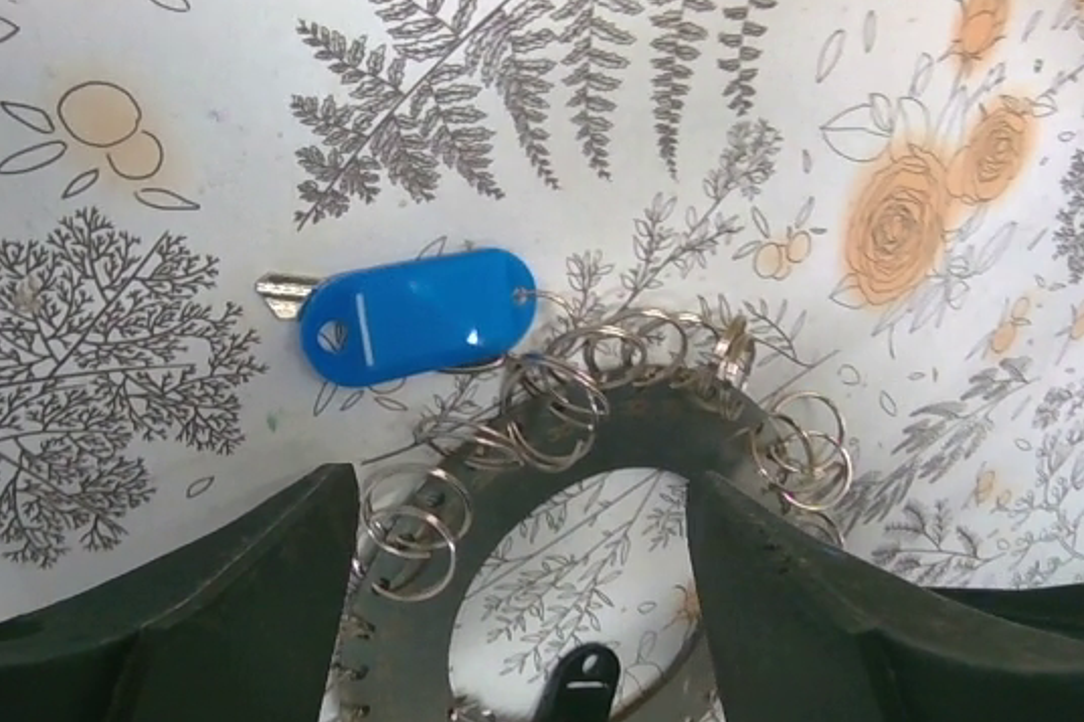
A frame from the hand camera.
A gripper closing on the blue key seen at (449, 310) needs an opening of about 0.022 m.
From one end to the other, the blue key seen at (449, 310) is roughly 0.049 m.
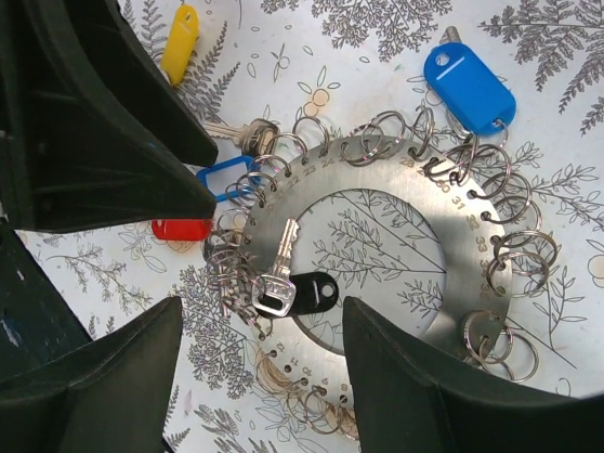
From one end to the other, the small blue tag seen at (470, 89) is roughly 0.045 m.
